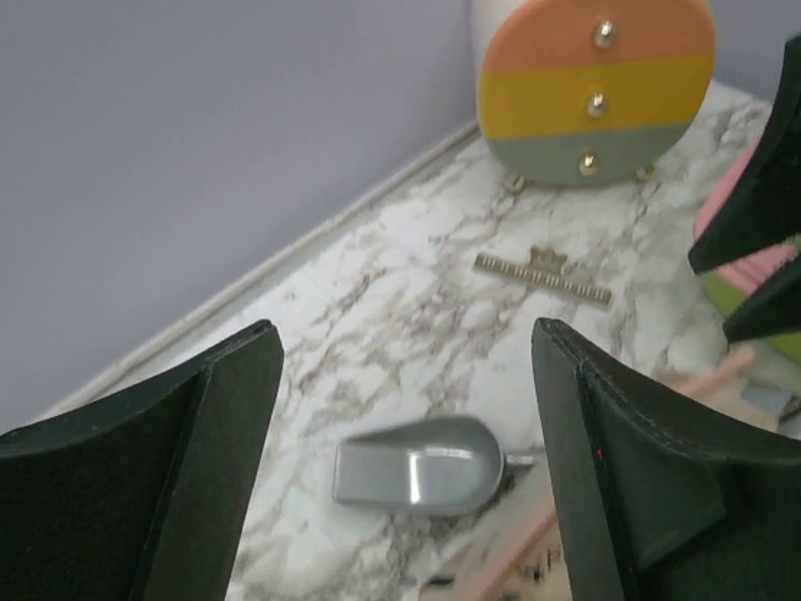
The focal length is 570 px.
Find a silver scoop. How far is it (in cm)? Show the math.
Location: (435, 467)
Edges: (438, 418), (438, 516)
Size in the image = 516 - 418 = 98 px
True size ≈ 7.8 cm
Depth = focal length × true size / size in the image = 570 × 7.8 / 98 = 45.4 cm
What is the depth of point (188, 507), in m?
0.091
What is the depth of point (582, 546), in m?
0.104
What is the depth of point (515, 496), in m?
0.465
